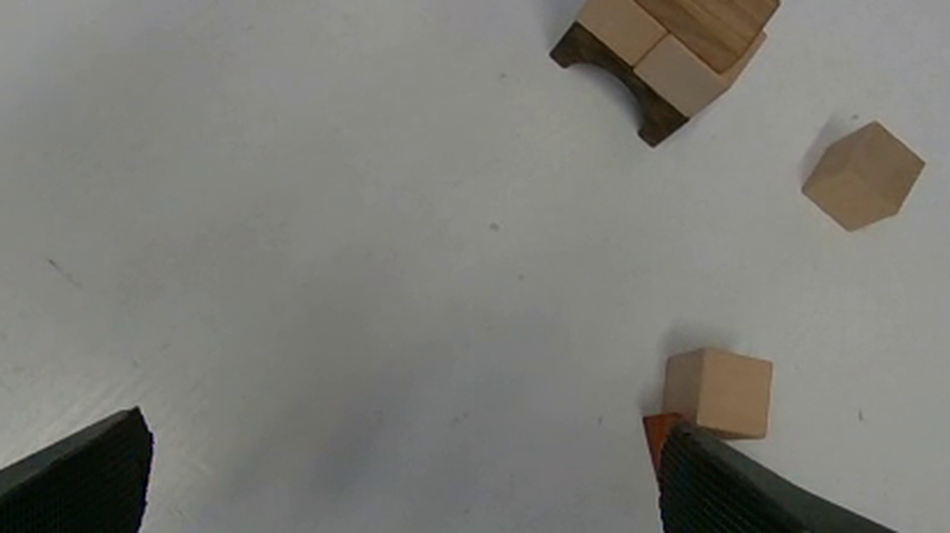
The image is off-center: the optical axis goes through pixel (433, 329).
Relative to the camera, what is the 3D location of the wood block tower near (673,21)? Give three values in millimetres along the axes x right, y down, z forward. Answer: (84, -108, 313)
